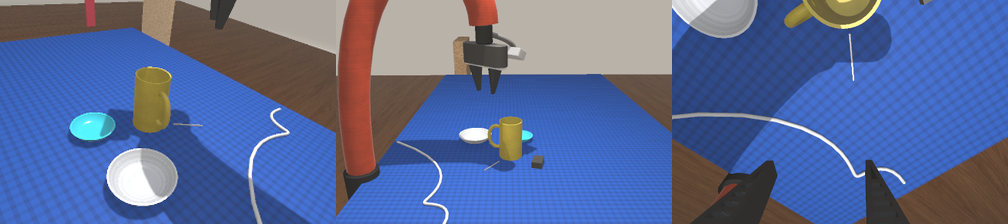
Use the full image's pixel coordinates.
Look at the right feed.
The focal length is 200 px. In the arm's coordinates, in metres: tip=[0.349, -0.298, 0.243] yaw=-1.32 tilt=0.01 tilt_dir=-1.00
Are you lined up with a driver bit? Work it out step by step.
Driver bit: at (851, 56)
Where the gripper would land: (843, 61)
Gap right in the image: about 0.011 m
Gap up in the image: about 0.007 m
Image right, in the arm's axes = (cos(yaw), sin(yaw)) = (cos(-1.32), sin(-1.32)) = (0.248, -0.969)
Image up, in the arm's axes = (-sin(yaw), cos(yaw)) = (0.969, 0.248)
Move = gap right * image right + gap up * image up = 0.011 * (0.248, -0.969) + 0.007 * (0.969, 0.248) = (0.010, -0.009) m
New position = tip + move = (0.349, -0.298) + (0.010, -0.009) = (0.359, -0.307) m
Length of the move = sqrt(0.010^2 + (-0.009)^2) = 0.013 m
Lined up (within 0.02 m)? 0.013 < 0.02, so yes
